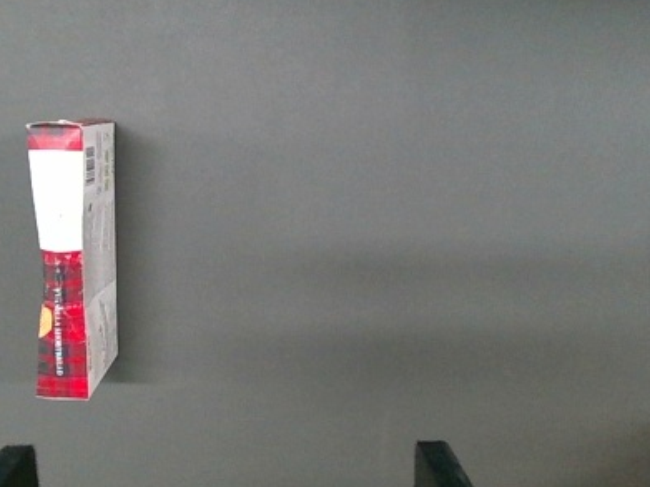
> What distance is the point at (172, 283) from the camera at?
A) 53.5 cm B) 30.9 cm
A
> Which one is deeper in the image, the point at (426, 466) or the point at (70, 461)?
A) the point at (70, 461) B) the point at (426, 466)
A
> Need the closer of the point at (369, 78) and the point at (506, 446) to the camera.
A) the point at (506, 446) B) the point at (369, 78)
B
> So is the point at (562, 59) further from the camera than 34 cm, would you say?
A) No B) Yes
B
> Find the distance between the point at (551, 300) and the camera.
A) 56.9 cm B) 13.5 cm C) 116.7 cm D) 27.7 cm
A
